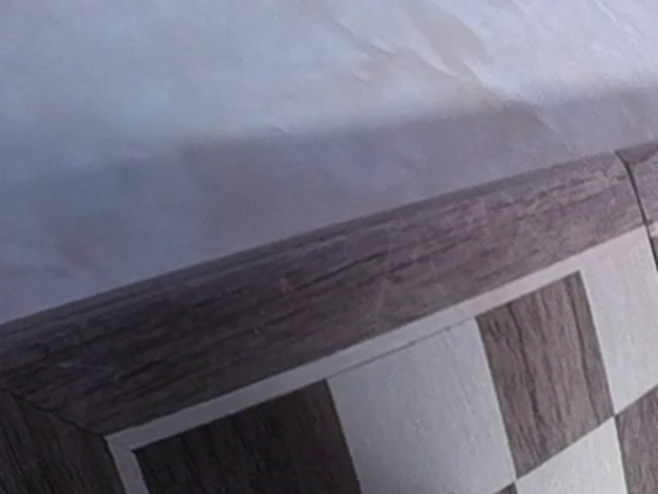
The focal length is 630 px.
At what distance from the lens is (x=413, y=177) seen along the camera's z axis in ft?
0.450

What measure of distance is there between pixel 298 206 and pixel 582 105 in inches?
3.90

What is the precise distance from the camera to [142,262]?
0.353 ft

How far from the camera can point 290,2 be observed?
13.3 centimetres

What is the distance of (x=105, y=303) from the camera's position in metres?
0.074

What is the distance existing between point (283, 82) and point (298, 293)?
59mm

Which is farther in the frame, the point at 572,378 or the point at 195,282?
the point at 572,378

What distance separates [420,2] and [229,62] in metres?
0.056

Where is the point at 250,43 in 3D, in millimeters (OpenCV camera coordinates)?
(-16, -43, 126)

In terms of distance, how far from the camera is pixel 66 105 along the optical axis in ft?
0.350

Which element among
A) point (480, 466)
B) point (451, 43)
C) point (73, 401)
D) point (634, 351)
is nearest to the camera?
point (73, 401)

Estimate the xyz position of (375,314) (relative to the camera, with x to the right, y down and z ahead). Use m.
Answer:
(0.007, 0.010, 0.090)

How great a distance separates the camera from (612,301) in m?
0.118

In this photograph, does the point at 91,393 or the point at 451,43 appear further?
the point at 451,43

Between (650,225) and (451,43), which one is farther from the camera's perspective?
(451,43)

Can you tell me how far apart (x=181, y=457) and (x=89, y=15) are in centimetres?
8.7

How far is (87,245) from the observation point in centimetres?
10.4

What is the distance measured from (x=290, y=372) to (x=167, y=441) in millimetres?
19

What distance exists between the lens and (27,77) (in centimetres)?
10.4

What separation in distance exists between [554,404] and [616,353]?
0.021m

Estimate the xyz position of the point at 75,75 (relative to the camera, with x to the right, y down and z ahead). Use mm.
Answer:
(-47, -33, 108)

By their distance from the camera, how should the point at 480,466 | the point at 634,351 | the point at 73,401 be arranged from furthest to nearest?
1. the point at 634,351
2. the point at 480,466
3. the point at 73,401

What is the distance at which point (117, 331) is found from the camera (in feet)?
0.238
